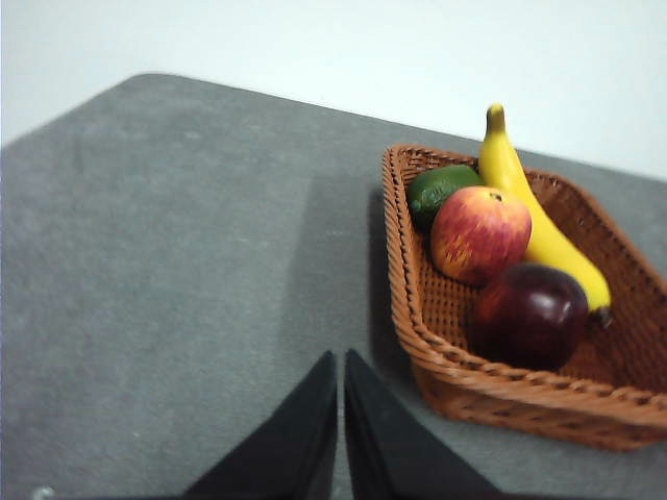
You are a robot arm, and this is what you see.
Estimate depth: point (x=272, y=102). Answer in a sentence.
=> It's roughly 26.5 inches from the lens.
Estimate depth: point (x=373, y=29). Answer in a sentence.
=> It's roughly 25.4 inches from the lens.
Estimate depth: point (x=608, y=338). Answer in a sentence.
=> It's roughly 13.0 inches from the lens.
